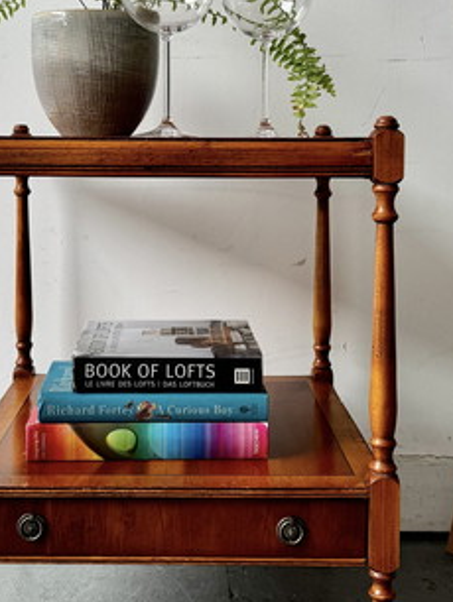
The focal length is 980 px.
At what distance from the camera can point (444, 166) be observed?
1455 millimetres

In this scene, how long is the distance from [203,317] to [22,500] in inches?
22.3

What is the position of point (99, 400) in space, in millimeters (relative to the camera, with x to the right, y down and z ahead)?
(-131, 101, 1009)

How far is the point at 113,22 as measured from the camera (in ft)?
3.34

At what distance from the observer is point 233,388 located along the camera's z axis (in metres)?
1.02

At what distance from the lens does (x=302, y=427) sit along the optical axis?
3.79 ft

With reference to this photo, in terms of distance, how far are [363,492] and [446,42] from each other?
749 mm

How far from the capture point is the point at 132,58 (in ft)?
3.37

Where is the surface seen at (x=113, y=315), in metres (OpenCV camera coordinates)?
(-0.17, 0.02, 1.47)

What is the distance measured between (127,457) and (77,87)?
0.39 m

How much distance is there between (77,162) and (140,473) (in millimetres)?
314

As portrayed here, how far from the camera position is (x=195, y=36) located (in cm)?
141

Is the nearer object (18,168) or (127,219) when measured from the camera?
(18,168)

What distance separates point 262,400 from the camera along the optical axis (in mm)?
1018

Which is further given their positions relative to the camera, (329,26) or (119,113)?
(329,26)

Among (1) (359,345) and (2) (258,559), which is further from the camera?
(1) (359,345)

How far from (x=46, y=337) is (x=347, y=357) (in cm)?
45

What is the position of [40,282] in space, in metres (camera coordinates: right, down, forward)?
(-0.28, -0.03, 1.46)

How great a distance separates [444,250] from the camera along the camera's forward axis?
1469mm

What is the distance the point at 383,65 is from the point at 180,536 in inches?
30.7

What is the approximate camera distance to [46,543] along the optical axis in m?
0.98
